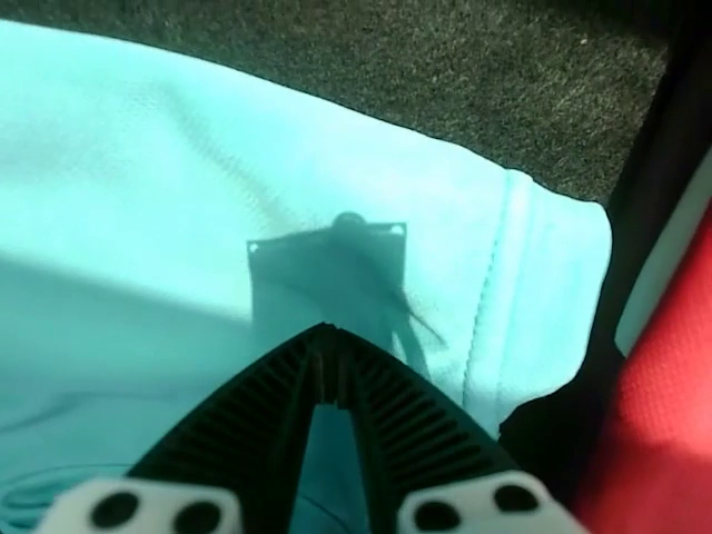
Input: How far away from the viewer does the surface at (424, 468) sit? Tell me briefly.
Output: Roughly 8.5cm from the viewpoint.
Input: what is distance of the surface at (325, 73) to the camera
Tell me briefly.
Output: Somewhere near 13.0cm.
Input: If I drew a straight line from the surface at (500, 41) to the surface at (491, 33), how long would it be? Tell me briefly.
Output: Estimated: 0.3cm.
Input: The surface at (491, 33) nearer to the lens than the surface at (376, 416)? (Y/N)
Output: N.
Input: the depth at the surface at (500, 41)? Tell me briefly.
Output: Somewhere near 12.9cm.
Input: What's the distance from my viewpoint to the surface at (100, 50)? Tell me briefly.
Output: 11.9cm.
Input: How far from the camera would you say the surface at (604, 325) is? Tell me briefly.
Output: 13.2cm.
